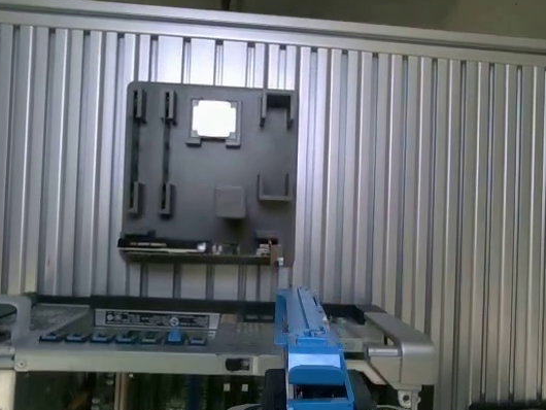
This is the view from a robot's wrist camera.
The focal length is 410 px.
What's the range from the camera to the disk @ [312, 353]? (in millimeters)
~116 millimeters
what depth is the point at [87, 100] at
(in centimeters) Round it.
~49 centimeters
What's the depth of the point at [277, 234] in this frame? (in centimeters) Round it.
~49 centimeters
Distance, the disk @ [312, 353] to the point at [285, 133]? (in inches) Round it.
~16 inches
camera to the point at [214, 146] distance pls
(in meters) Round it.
~0.49 meters
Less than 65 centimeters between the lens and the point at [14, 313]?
Yes
